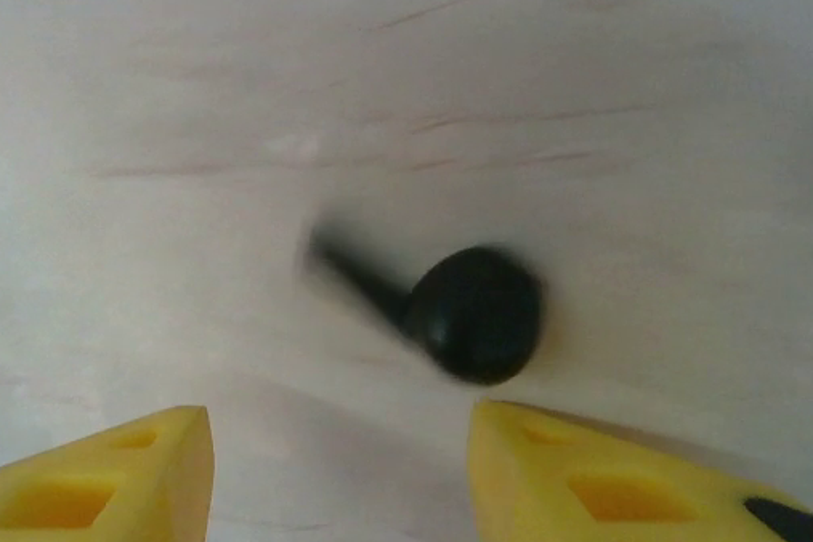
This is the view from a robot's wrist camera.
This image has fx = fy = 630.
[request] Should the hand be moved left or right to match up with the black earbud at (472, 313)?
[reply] Right.
